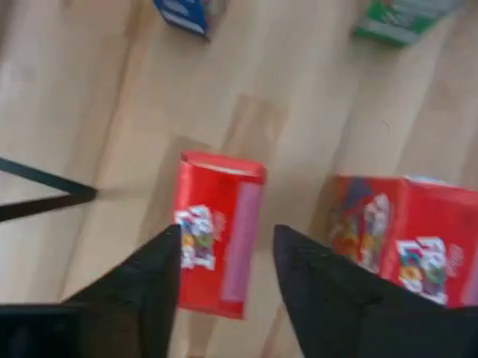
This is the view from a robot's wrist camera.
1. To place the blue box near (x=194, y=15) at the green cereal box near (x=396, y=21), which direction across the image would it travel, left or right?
Right.
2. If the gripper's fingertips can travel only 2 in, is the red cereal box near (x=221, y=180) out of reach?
Nope.
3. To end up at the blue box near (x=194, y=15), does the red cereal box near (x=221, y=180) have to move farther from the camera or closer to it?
Farther.
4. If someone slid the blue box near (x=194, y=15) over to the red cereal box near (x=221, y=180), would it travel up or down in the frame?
Down.
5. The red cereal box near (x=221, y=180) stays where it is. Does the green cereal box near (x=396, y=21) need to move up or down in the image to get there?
Down.
